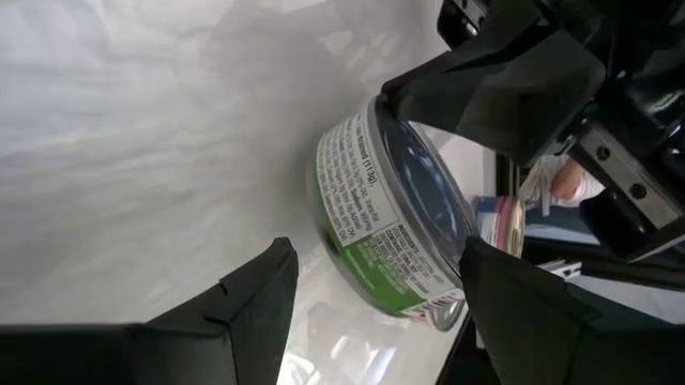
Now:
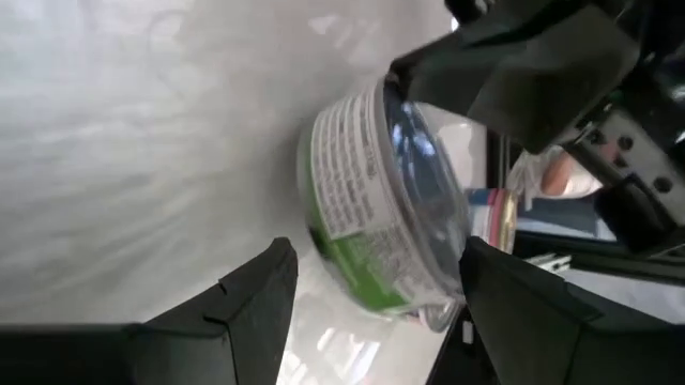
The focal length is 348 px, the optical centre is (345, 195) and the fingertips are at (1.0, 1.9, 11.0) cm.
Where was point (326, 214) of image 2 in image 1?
[337, 223]
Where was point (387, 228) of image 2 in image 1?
[392, 228]
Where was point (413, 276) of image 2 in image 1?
[423, 270]
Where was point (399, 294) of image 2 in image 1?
[412, 291]
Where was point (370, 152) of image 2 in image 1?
[369, 163]
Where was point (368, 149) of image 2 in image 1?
[367, 160]
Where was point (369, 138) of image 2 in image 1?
[367, 151]
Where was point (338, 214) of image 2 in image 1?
[347, 222]
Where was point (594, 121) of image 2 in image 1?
[574, 134]
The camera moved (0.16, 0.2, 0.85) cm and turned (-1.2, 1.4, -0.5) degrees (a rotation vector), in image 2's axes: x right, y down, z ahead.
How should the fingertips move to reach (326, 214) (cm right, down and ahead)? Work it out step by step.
In image 1: (337, 223)
Lens distortion: small
Corrected for the turn = (337, 223) rotated by (1.2, -1.4, 0.5) degrees = (328, 216)
Shift in x = 328 - 326 = 2 px, too small to triangulate
Depth by eye ~ 11.2 cm
Right of the camera = (x - centre x) * depth / focal length = (326 - 345) * 11.2 / 348 = -0.6 cm
Down from the camera = (y - centre y) * depth / focal length = (214 - 195) * 11.2 / 348 = 0.6 cm
From the fingertips = (right, down, depth) - fingertips = (-0.6, 0.6, 11.2) - (1.0, 1.9, 11.0) = (-1.6, -1.3, 0.2) cm
Would the fingertips close on that exact spot? maybe
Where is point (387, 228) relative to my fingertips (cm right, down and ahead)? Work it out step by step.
In image 1: (392, 228)
Lens distortion: small
Corrected for the turn = (392, 228) rotated by (1.2, -1.4, 0.5) degrees = (383, 221)
Shift in y = 221 - 228 = -7 px, too small to triangulate
Depth by eye ~ 10.5 cm
Right of the camera = (x - centre x) * depth / focal length = (387 - 345) * 10.5 / 348 = 1.3 cm
Down from the camera = (y - centre y) * depth / focal length = (228 - 195) * 10.5 / 348 = 1.0 cm
From the fingertips = (right, down, depth) - fingertips = (1.3, 1.0, 10.5) - (1.0, 1.9, 11.0) = (0.3, -0.9, -0.5) cm
Would the fingertips close on that exact spot? maybe
